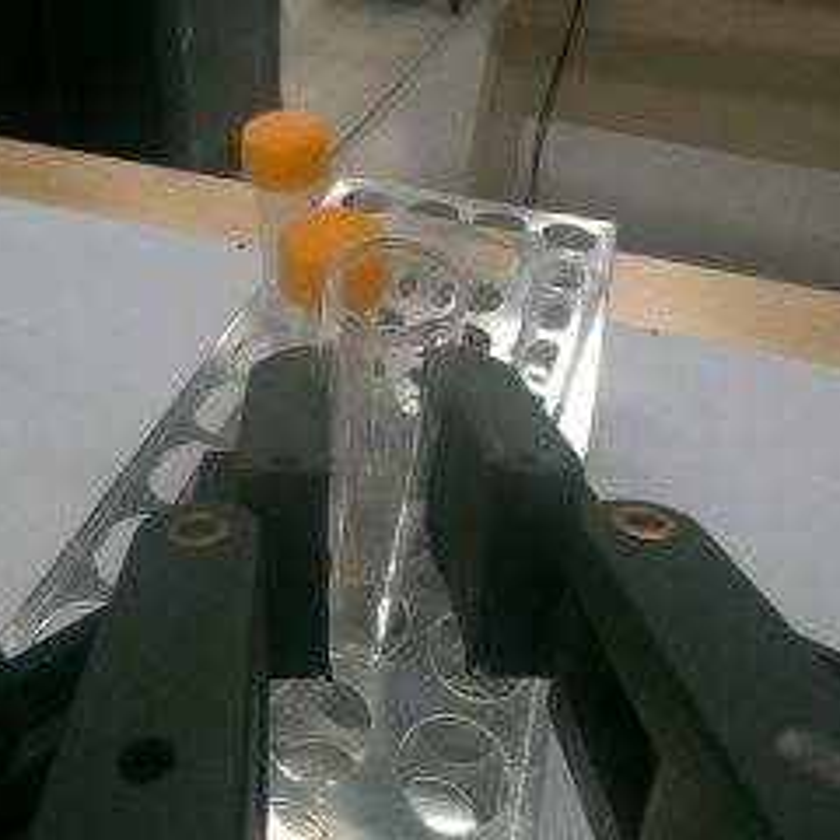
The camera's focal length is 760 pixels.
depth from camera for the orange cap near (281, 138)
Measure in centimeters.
Approximately 17.9 centimeters.
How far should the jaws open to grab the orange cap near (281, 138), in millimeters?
Probably around 20 millimeters.
